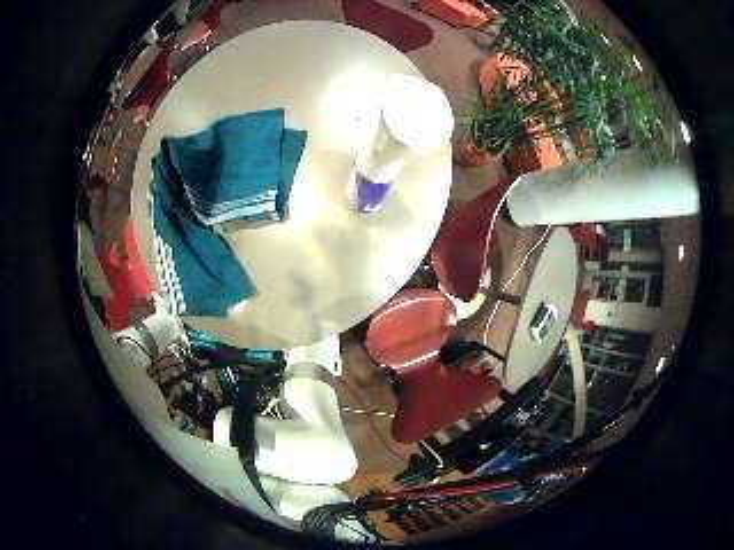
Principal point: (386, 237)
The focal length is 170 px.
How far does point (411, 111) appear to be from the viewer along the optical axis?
0.099 meters

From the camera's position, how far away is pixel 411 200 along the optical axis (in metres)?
0.374

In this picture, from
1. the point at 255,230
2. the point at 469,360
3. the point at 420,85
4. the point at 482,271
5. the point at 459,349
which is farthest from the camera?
the point at 459,349

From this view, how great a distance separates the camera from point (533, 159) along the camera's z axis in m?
1.455

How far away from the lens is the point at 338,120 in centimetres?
32.8

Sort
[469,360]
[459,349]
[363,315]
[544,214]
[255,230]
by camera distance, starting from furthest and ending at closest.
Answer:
[459,349]
[469,360]
[544,214]
[363,315]
[255,230]

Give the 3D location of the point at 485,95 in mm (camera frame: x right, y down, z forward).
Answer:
(1193, -1694, 1670)

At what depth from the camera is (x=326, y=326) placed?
30.1cm

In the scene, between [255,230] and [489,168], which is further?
[489,168]

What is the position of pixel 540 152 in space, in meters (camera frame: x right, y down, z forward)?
(1.605, -0.818, 1.389)

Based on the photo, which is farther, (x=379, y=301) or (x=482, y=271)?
(x=482, y=271)

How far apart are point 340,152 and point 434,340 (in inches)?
38.99

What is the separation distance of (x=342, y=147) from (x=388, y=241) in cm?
21.6

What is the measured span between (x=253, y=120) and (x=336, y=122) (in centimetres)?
18.4

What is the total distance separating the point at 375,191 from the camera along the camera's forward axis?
214 millimetres

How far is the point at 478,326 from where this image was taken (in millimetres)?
1822

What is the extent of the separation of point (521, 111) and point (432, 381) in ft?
4.988

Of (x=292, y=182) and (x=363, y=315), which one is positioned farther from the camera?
(x=363, y=315)

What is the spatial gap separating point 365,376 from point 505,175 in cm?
240.5

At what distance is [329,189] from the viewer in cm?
31.8

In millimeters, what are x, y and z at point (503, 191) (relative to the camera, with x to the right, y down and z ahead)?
(366, -120, 499)

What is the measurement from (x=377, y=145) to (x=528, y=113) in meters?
1.142

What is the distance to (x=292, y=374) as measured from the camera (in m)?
0.213
